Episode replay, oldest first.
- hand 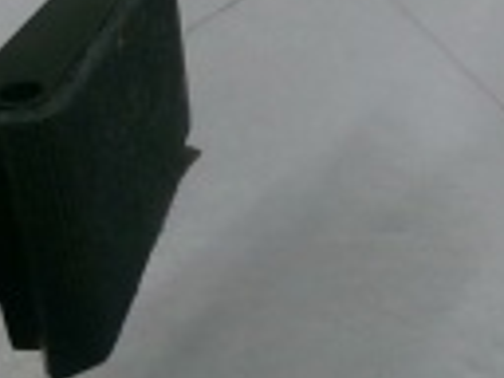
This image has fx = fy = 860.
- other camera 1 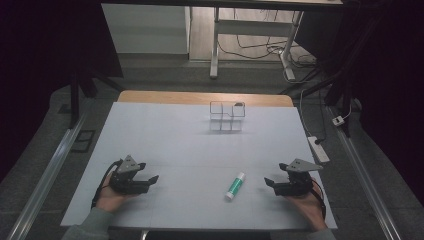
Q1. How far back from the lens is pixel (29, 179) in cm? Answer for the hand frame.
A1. About 8.1 centimetres from the camera.

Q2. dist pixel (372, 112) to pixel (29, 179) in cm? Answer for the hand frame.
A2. About 7.2 centimetres apart.

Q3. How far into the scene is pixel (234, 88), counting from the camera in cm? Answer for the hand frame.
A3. Approximately 14.5 centimetres.

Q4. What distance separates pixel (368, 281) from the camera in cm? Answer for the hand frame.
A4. 13.0 centimetres.

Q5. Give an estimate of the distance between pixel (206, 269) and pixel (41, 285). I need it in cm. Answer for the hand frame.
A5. About 4.9 centimetres, straight-line.

